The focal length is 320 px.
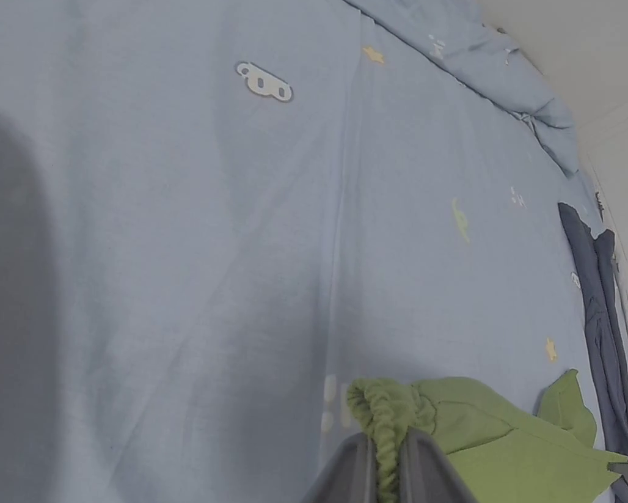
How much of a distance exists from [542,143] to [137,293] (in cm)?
87.3

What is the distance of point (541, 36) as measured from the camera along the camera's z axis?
110.4 centimetres

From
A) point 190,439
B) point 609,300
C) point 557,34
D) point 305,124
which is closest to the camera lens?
point 190,439

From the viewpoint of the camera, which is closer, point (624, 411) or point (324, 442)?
point (324, 442)

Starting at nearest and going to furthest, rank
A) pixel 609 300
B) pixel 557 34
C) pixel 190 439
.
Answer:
pixel 190 439 → pixel 609 300 → pixel 557 34

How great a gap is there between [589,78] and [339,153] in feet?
5.201

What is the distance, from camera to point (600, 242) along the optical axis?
22.79 inches

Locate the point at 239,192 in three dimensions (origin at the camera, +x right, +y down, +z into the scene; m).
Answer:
(-0.047, -0.037, 0.202)

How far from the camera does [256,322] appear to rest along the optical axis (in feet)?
0.574

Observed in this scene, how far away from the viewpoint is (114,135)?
17.4 cm

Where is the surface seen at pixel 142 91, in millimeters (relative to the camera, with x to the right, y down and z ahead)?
(-118, -106, 194)

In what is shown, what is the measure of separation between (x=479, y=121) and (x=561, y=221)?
0.921 feet

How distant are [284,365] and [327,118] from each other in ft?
0.679

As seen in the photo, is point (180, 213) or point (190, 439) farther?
point (180, 213)

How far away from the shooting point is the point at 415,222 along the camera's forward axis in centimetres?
27.4

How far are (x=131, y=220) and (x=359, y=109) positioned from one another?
0.229m

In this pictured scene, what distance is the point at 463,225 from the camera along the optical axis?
0.314m

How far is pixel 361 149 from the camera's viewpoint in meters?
0.277

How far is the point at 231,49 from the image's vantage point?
24.7 cm

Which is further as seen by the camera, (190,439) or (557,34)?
(557,34)

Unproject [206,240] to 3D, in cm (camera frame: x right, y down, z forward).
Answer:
(-6.1, -0.7, 18.0)

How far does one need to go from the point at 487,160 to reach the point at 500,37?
0.409m

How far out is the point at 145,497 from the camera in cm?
11.6
